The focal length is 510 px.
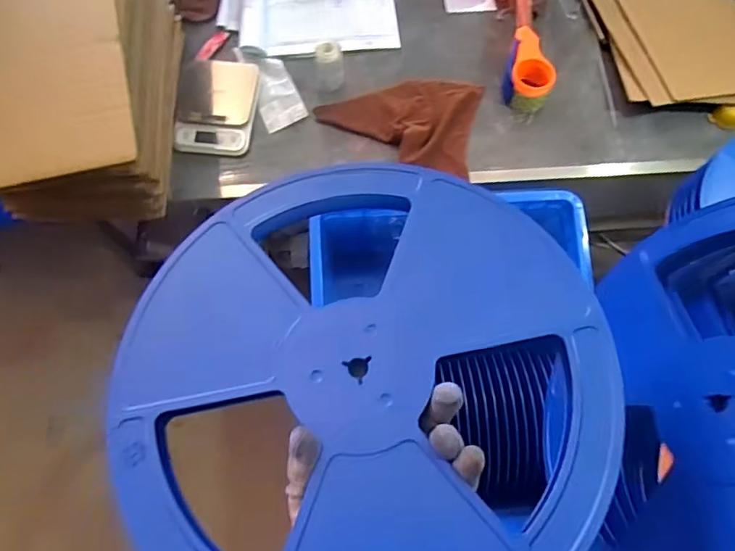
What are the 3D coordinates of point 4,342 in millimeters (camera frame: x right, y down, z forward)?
(-938, 173, 1329)

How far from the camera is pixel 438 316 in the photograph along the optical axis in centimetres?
35.0

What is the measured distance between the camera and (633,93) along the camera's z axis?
99.6cm

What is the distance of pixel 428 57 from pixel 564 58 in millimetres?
291

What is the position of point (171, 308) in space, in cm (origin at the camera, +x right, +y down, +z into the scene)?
(-14.3, 2.4, 37.4)

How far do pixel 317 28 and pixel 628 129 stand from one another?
0.667 m

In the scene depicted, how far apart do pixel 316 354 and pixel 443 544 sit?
136 millimetres

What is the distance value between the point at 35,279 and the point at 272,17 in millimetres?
949

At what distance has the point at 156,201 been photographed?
0.879m

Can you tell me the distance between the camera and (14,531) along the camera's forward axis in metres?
1.319

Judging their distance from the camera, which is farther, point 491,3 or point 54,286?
point 54,286

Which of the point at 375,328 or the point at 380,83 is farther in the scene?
the point at 380,83

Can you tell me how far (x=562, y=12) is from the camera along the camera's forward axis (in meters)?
1.115

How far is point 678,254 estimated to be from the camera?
44.6 centimetres

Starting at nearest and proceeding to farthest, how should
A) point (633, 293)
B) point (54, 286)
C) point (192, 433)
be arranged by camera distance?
point (633, 293)
point (192, 433)
point (54, 286)

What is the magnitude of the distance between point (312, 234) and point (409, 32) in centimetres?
51.3

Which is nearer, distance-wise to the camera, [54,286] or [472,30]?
[472,30]

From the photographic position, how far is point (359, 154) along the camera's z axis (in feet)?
3.309

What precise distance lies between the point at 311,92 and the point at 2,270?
990mm

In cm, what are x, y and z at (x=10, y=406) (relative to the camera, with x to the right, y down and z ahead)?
(-92.8, 34.0, 133.5)

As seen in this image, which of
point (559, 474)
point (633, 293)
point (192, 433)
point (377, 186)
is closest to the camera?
point (559, 474)

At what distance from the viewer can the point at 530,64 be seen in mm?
998

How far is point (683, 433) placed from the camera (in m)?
0.371
